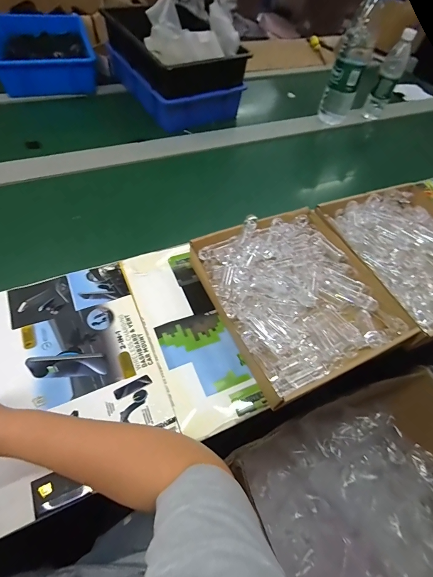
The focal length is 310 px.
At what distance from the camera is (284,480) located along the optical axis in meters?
0.68

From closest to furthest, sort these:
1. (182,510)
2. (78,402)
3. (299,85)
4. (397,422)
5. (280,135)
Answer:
(182,510) → (78,402) → (397,422) → (280,135) → (299,85)

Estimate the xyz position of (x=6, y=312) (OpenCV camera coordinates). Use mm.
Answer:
(-331, 38, 483)

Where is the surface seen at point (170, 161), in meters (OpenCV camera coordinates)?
(-0.121, -0.331, 0.799)

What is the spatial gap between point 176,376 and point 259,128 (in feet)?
2.46

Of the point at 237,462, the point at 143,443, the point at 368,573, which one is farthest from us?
the point at 368,573

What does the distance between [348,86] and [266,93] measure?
421mm

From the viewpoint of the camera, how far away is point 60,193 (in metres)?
0.73

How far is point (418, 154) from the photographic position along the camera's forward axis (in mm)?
1080

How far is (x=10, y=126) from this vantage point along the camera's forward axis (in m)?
0.85

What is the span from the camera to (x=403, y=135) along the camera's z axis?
1.04m

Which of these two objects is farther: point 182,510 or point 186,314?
point 186,314

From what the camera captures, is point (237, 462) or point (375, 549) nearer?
point (237, 462)

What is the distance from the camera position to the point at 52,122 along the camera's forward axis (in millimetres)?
885

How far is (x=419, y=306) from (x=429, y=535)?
45.2 centimetres

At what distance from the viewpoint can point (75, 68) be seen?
0.88 metres

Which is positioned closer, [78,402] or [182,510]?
[182,510]

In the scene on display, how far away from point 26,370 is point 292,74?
1.29 m

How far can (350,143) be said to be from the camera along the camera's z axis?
1.04m

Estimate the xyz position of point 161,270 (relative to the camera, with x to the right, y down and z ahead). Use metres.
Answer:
(-0.100, -0.032, 0.561)

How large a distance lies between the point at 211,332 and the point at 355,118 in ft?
3.04

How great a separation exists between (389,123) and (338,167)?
23.9 cm

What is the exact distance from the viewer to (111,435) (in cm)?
34.7
